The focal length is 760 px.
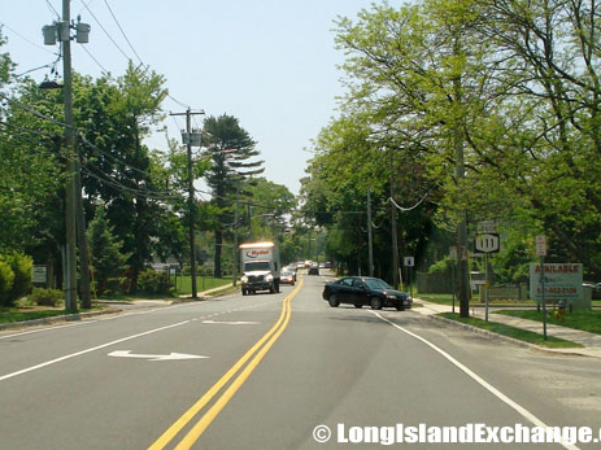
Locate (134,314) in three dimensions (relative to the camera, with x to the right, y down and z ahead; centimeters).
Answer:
(-684, 369, 3106)

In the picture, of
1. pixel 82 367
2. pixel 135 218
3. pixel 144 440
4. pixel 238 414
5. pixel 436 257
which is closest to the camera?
pixel 144 440

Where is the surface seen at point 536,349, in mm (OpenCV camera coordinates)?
(5501, 2908, 18077)

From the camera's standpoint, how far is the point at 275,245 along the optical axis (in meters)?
59.5

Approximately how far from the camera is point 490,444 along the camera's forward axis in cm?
756

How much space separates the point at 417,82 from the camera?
27.7m

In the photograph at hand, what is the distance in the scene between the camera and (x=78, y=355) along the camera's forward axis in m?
14.2

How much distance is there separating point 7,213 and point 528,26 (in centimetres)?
1933

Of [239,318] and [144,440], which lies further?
[239,318]

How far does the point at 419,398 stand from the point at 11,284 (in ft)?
83.7

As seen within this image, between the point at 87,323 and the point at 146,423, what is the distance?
58.3 ft

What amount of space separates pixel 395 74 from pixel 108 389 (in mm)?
21326

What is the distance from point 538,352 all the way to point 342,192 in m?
51.5

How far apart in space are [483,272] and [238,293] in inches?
800

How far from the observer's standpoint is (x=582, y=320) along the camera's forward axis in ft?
83.3

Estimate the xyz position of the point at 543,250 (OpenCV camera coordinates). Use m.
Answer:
(6.08, 0.65, 19.45)

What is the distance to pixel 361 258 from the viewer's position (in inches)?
3024

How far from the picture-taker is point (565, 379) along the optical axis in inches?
493

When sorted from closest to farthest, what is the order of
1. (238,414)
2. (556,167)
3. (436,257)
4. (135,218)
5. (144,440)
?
(144,440) → (238,414) → (556,167) → (135,218) → (436,257)

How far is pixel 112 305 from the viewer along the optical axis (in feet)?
136

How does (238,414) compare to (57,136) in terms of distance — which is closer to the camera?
(238,414)

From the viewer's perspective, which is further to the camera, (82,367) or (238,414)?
(82,367)

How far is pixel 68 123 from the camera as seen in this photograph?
2959cm
